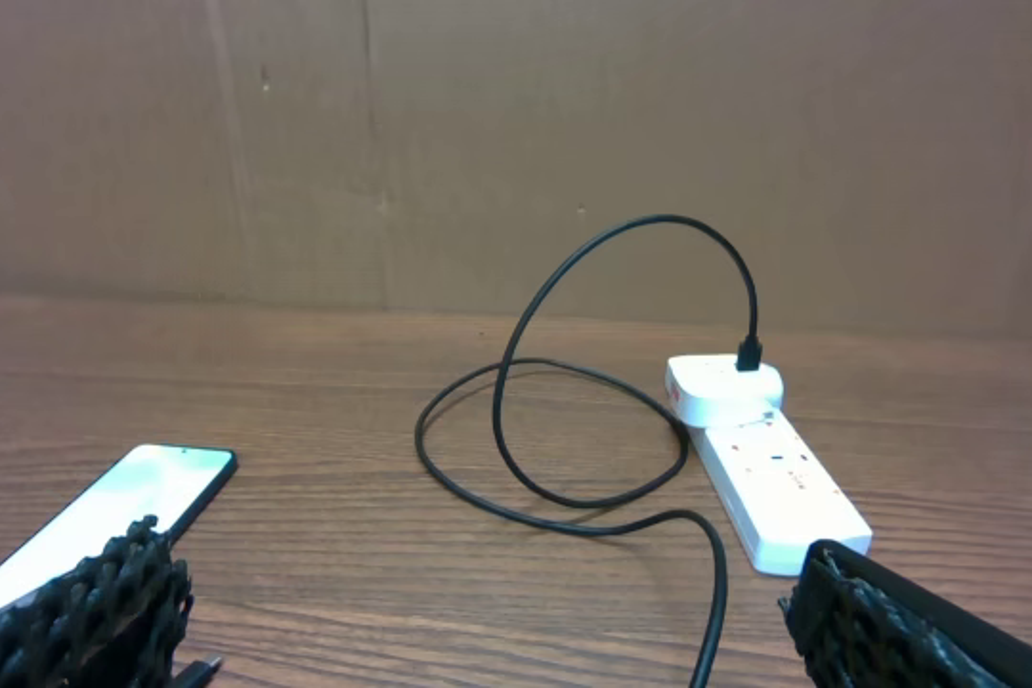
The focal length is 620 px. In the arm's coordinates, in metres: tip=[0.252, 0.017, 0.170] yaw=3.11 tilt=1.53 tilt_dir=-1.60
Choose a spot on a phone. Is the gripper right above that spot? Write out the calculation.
Phone: pixel (167, 478)
Spot straight below the gripper: below the image
Error right in the image ≈ -0.206 m
Error up in the image ≈ 0.233 m
Image right, in the arm's axes = (cos(yaw), sin(yaw)) = (cos(3.11), sin(3.11)) = (-1.000, 0.032)
Image up, in the arm's axes = (-sin(yaw), cos(yaw)) = (-0.032, -1.000)
Move = error right × image right + error up × image up = -0.206 × (-1.000, 0.032) + 0.233 × (-0.032, -1.000) = (0.199, -0.240) m
New position = tip + move = (0.252, 0.017) + (0.199, -0.240) = (0.451, -0.223) m
Distance to move = √(0.199² + (-0.240)²) = 0.312 m
Lined up (within 0.02 m)? 0.312 ≥ 0.02, so no
